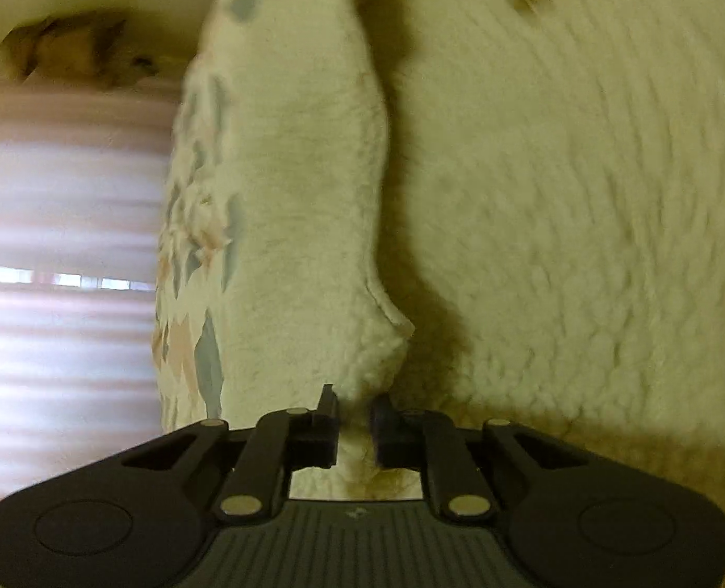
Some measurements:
In camera coordinates, the surface at x=33, y=320 has a depth of 1.35 meters.
The surface at x=42, y=442 sits 1.29 meters from the camera.
The camera is separated from the surface at x=55, y=458 by 1.31 meters.
The surface at x=97, y=63 lies at roughly 1.31 meters from the camera.
